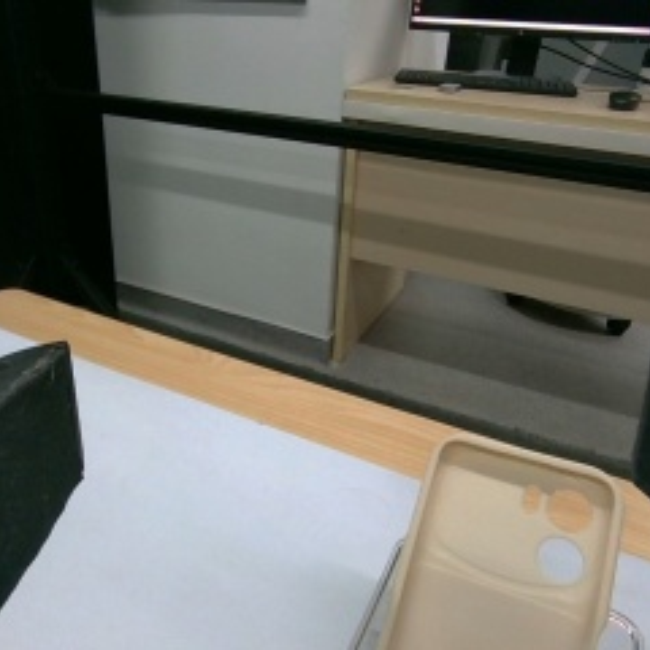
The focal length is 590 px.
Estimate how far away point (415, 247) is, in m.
1.470
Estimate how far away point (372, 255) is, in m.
1.541
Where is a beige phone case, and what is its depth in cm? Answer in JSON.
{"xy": [507, 567], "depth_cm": 24.8}
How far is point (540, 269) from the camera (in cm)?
134.8
